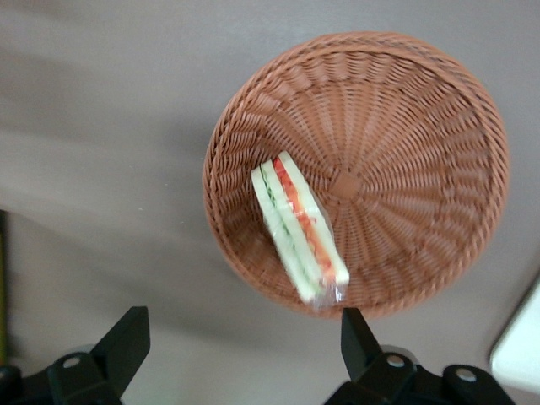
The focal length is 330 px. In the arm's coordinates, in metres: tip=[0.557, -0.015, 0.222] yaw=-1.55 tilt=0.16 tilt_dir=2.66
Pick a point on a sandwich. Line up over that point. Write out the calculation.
Sandwich: at (299, 228)
Spot straight below the gripper: (271, 211)
Error right in the image ~ 0.028 m
Error up in the image ~ -0.010 m
Image right, in the arm's axes = (cos(yaw), sin(yaw)) = (cos(-1.55), sin(-1.55)) = (0.021, -1.000)
Image up, in the arm's axes = (-sin(yaw), cos(yaw)) = (1.000, 0.021)
Move = error right * image right + error up * image up = 0.028 * (0.021, -1.000) + (-0.010) * (1.000, 0.021) = (-0.009, -0.028) m
Target = tip + move = (0.557, -0.015) + (-0.009, -0.028) = (0.548, -0.043) m
Distance to move = sqrt((-0.009)**2 + (-0.028)**2) = 0.029 m
Lined up before moving (within 0.02 m)? 0.029 >= 0.02, so no
